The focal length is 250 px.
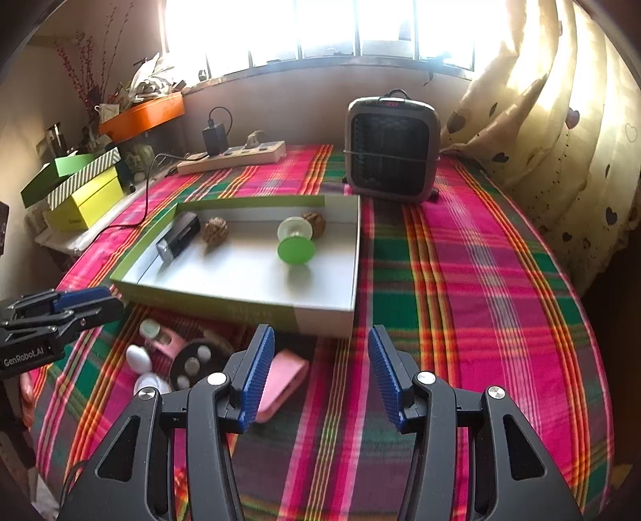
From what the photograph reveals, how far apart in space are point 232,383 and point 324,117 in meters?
0.60

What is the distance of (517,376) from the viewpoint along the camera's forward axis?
12.8 cm

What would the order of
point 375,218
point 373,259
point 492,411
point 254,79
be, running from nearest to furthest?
1. point 492,411
2. point 373,259
3. point 375,218
4. point 254,79

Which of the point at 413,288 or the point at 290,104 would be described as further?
the point at 290,104

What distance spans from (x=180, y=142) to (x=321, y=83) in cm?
45.4

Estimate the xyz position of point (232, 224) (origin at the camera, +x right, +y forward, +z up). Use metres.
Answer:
(-0.106, 0.289, 0.055)

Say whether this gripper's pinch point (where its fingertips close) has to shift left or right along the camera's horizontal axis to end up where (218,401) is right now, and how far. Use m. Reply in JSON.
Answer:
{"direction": "left", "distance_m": 0.034}

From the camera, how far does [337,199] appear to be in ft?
0.83

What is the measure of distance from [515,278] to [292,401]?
0.789 ft

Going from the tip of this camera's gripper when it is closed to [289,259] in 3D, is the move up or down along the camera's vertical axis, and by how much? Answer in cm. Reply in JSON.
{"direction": "up", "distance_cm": 4.5}

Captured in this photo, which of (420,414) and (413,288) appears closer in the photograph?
(420,414)

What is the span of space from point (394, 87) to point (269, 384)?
59.4 cm

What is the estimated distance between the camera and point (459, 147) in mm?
413

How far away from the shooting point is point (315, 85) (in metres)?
0.47

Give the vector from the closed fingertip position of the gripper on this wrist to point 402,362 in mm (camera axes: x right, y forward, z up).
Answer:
(31, -44, 1)

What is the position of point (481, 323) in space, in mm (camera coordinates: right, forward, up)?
(134, 168, -45)

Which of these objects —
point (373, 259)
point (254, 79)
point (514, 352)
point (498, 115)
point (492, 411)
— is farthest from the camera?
point (254, 79)

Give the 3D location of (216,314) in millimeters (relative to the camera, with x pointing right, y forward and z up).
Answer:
(-79, 178, -35)

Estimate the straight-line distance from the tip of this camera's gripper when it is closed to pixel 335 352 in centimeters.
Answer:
4.4

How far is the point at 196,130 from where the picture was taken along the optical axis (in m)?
0.59

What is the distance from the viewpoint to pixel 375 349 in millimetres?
104

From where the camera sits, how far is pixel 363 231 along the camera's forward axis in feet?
0.86

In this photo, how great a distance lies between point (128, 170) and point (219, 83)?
0.37 meters

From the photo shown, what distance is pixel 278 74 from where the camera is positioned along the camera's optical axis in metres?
0.46

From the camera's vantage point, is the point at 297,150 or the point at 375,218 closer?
the point at 375,218

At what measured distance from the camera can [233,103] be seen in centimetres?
53.0

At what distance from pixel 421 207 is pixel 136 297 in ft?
1.13
